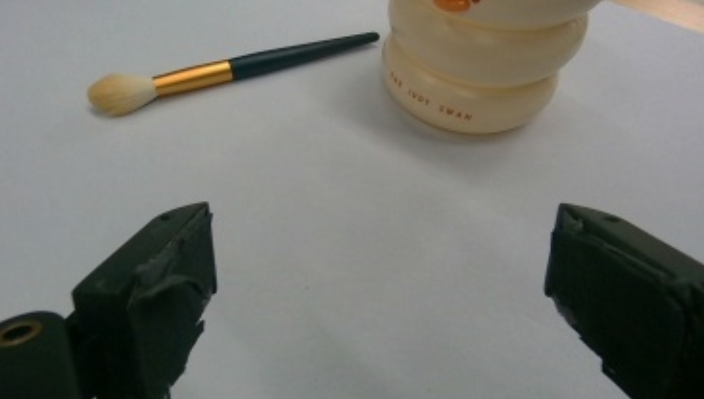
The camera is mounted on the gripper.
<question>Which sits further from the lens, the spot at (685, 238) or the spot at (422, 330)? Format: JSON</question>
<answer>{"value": "spot at (685, 238)"}</answer>
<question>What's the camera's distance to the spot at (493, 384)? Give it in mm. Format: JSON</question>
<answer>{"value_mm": 162}</answer>
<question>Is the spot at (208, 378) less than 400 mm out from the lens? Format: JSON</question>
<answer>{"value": true}</answer>
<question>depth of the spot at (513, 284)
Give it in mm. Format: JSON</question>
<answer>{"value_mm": 189}</answer>
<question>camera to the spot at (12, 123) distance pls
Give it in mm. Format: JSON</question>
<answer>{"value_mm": 233}</answer>
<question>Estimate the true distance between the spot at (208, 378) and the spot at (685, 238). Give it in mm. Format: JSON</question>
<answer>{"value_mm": 231}</answer>
